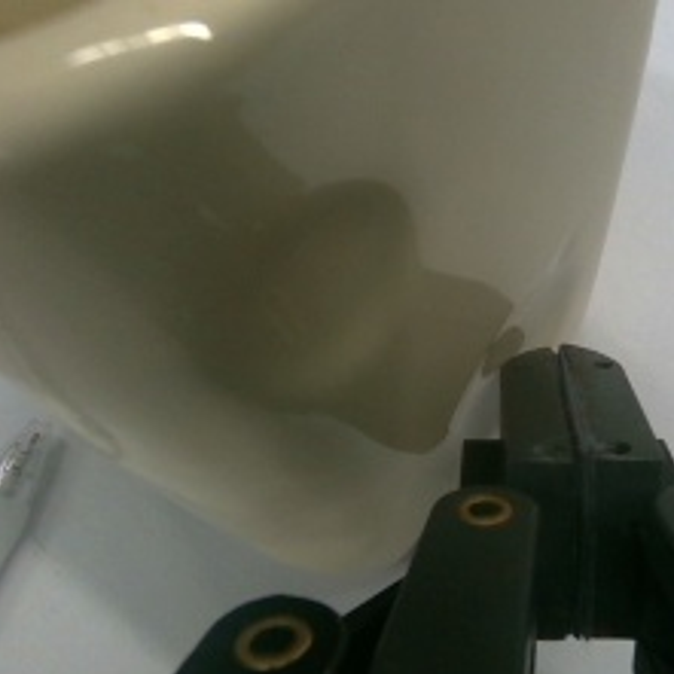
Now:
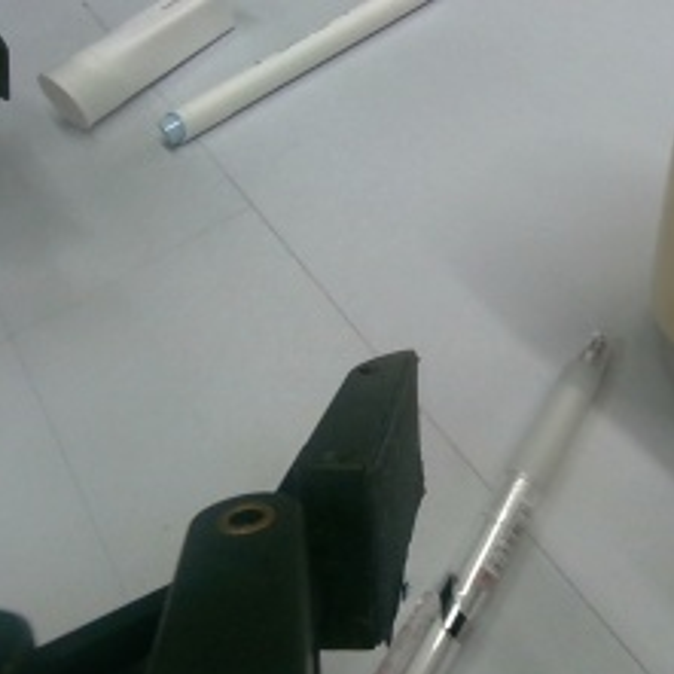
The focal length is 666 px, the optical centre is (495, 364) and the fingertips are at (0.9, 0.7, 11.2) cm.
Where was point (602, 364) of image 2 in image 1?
[28, 486]
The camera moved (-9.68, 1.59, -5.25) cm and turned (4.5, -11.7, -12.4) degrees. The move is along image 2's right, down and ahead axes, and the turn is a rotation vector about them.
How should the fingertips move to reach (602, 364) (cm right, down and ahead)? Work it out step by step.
Same point in image 1: (28, 486)
Lens distortion: small
With the camera's turn undone = (28, 486) rotated by (-4.5, 11.7, 12.4) degrees = (185, 444)
Parallax in x = 185 - 602 = -417 px
Pixels from centre = 185 - 495 = -310 px
Depth = (focal length * move right - pixels from centre * move ahead) / parallax = (666 * (-9.68) - (-310) * (-5.25)) / (-417) = (-6446.88 - 1627.5) / (-417) = -8074.38 / (-417) = 19.4 cm
Right of the camera = (x - centre x) * depth / focal length = (602 - 495) * 19.4 / 666 = 3.1 cm
Down from the camera = (y - centre y) * depth / focal length = (364 - 364) * 19.4 / 666 = 0.0 cm
Offset = (right, down, depth) - fingertips = (3.1, 0.0, 19.4) - (0.9, 0.7, 11.2) = (2.2, -0.7, 8.2) cm
Would closing now pinch that exact spot? no
